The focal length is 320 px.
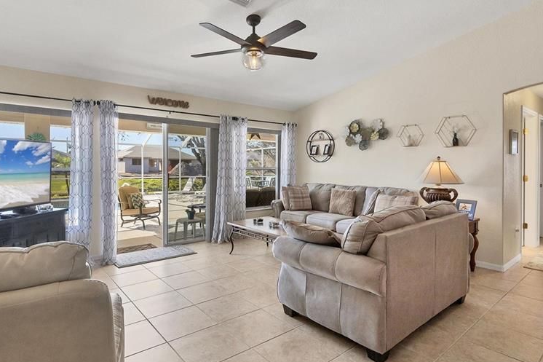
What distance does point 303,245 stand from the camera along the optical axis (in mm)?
2563

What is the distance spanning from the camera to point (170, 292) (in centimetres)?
337

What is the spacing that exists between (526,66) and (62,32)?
17.0 feet

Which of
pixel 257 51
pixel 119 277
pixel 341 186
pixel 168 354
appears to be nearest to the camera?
pixel 168 354

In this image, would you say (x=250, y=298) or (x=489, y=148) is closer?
(x=250, y=298)

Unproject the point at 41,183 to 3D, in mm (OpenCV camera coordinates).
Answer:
(-2584, 27, 3517)

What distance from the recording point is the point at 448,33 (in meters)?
4.20

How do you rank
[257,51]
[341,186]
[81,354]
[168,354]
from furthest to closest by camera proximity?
1. [341,186]
2. [257,51]
3. [168,354]
4. [81,354]

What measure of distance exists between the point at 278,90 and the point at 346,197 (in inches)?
87.5

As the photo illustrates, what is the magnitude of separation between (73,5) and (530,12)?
4.87m

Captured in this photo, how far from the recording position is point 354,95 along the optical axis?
5.71m

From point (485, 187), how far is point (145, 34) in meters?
4.52

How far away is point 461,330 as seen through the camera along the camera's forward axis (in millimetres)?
2639

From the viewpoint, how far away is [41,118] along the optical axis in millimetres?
4042

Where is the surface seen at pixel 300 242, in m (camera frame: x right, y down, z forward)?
(0.23, 0.49, 2.60)

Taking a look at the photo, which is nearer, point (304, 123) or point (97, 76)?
point (97, 76)

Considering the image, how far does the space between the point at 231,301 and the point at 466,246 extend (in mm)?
2289

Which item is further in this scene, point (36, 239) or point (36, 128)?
point (36, 128)

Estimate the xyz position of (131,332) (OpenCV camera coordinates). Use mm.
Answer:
(-1114, 1194, 2561)

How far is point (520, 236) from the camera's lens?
14.9ft

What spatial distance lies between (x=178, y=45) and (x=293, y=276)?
2.87 meters

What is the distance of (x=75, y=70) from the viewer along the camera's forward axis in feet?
12.8

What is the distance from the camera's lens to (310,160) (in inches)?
260
